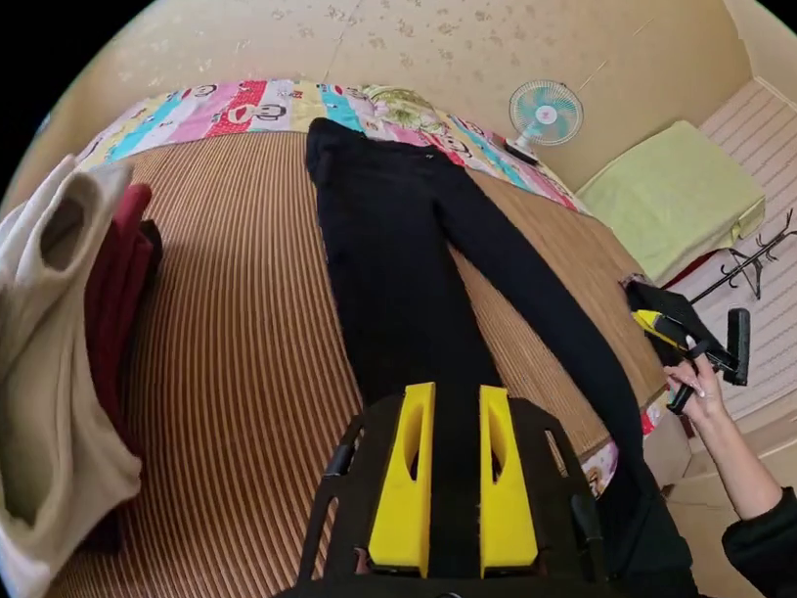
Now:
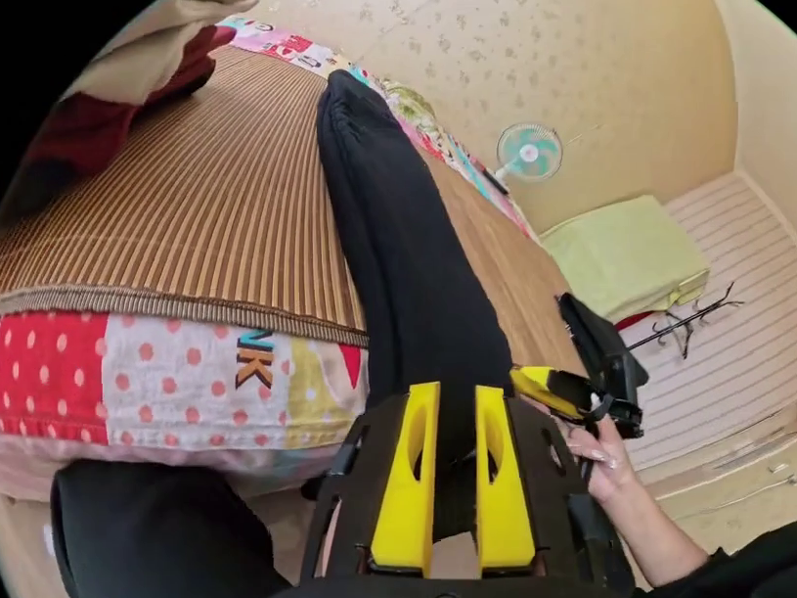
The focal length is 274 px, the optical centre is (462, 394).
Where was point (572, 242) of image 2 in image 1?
[617, 190]
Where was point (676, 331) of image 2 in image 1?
[745, 270]
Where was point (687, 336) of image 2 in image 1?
[757, 273]
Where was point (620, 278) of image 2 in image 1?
[677, 221]
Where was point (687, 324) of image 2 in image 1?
[756, 261]
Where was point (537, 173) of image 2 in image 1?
[561, 136]
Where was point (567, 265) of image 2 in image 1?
[619, 218]
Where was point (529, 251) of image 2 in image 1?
[580, 232]
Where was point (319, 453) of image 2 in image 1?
hidden
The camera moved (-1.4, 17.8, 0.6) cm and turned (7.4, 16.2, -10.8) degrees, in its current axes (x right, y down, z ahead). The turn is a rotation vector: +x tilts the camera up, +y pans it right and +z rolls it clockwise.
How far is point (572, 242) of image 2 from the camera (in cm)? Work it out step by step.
Same point in image 1: (617, 190)
Lens distortion: too large to triangulate
Depth by eye ≈ 202.5 cm
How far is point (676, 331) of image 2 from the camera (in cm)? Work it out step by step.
Same point in image 1: (745, 270)
Lens distortion: too large to triangulate
Depth by eye ≈ 189.9 cm
